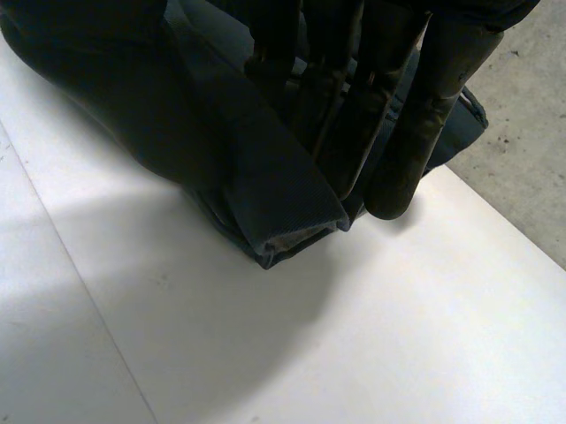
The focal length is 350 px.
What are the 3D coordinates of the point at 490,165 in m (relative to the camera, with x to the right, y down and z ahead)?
(0.308, -0.064, 0.506)

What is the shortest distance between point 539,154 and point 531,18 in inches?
6.97

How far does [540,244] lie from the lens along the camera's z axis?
0.482 metres

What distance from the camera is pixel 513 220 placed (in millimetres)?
498

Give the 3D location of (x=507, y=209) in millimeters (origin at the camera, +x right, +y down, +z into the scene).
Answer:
(329, 1, 501)

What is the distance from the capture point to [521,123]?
47.6 cm

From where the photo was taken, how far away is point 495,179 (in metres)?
0.504

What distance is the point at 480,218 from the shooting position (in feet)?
1.423

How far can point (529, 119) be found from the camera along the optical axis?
47.0 centimetres

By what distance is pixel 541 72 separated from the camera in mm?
455

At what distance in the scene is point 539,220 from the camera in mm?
480

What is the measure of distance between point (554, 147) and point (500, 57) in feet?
0.467

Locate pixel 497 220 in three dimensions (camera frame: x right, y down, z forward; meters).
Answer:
(0.289, 0.015, 0.460)

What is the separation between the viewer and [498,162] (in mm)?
499
